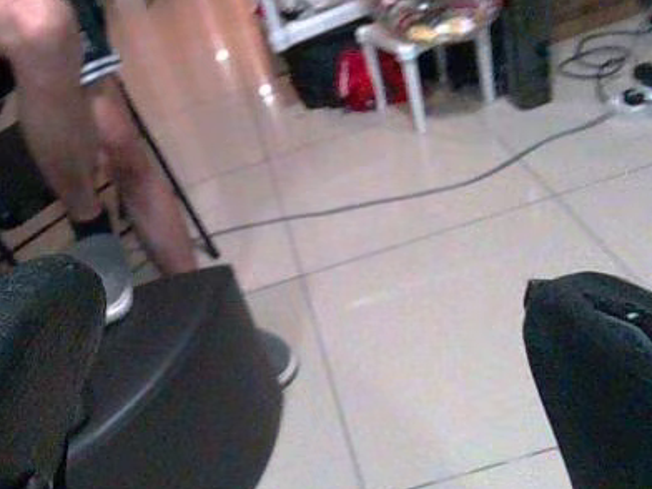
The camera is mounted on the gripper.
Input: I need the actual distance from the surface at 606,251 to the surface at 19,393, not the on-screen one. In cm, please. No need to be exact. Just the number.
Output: 134
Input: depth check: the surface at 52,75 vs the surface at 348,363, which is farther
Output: surface at 348,363
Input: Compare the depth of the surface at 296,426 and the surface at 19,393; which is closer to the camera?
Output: surface at 19,393
